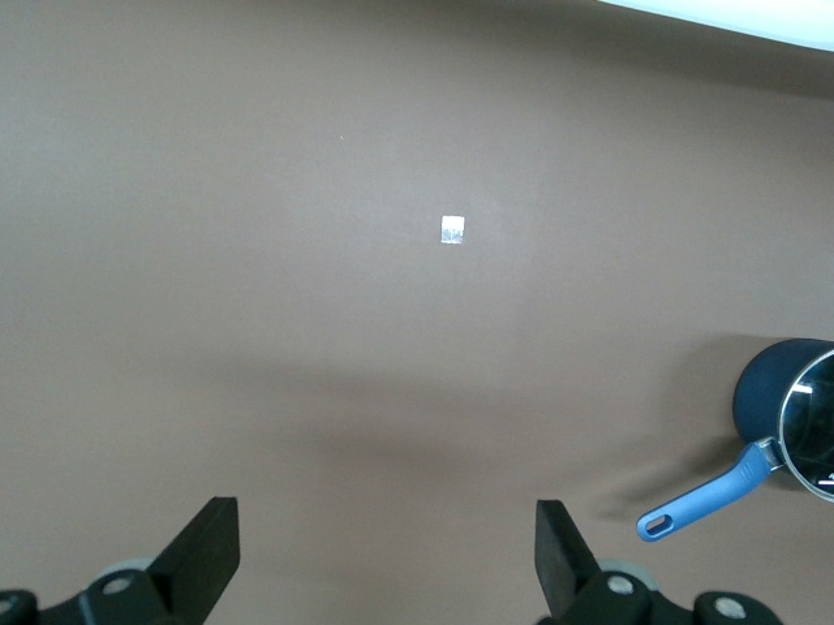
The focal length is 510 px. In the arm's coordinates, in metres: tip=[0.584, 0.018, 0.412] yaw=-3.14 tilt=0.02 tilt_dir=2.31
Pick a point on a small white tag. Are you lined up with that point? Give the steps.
Small white tag: at (454, 231)
Spot straight below the gripper: (407, 335)
Gap right in the image ≈ 0.055 m
Gap up in the image ≈ 0.117 m
Image right, in the arm's axes = (cos(yaw), sin(yaw)) = (cos(-3.14), sin(-3.14)) = (-1.000, -0.002)
Image up, in the arm's axes = (-sin(yaw), cos(yaw)) = (0.002, -1.000)
Move = gap right * image right + gap up * image up = 0.055 * (-1.000, -0.002) + 0.117 * (0.002, -1.000) = (-0.055, -0.117) m
Goal = tip + move = (0.584, 0.018) + (-0.055, -0.117) = (0.529, -0.099) m
Distance to move = sqrt((-0.055)^2 + (-0.117)^2) = 0.129 m
Lined up (within 0.02 m)? 0.129 >= 0.02, so no
